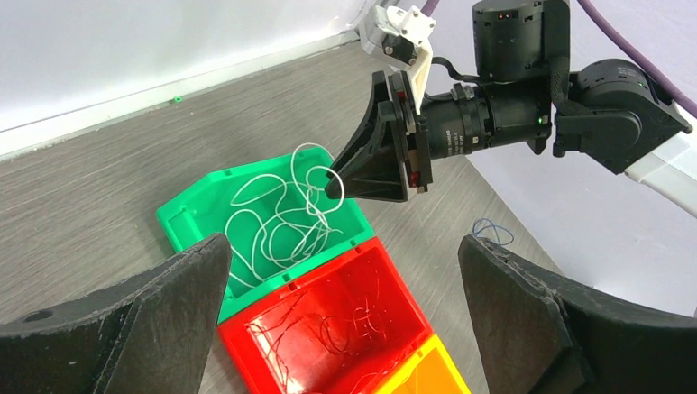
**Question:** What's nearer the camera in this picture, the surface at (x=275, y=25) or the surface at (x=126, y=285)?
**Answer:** the surface at (x=126, y=285)

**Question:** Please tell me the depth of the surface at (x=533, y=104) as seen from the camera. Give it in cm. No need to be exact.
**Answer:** Roughly 30 centimetres from the viewpoint.

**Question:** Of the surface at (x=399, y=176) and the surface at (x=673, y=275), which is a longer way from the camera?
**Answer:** Farther: the surface at (x=673, y=275)

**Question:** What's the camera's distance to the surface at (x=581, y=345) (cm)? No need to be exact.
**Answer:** I'd estimate 7 centimetres.

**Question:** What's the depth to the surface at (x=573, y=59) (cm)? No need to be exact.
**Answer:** The surface at (x=573, y=59) sits about 64 centimetres away.

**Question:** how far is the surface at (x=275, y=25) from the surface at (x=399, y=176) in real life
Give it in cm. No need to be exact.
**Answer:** ~35 centimetres

